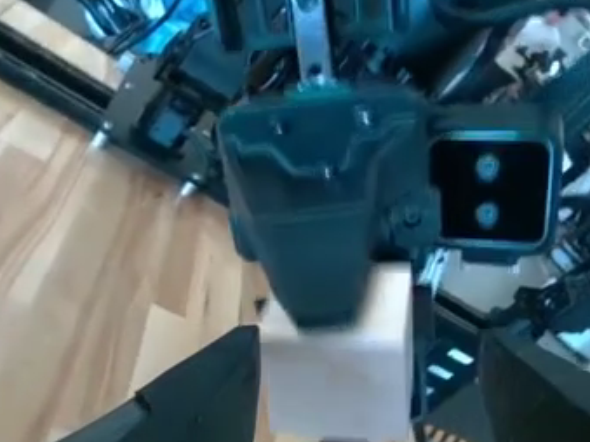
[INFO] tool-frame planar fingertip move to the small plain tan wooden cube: left 1 centimetre / down 1 centimetre
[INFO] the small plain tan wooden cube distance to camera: 12 centimetres
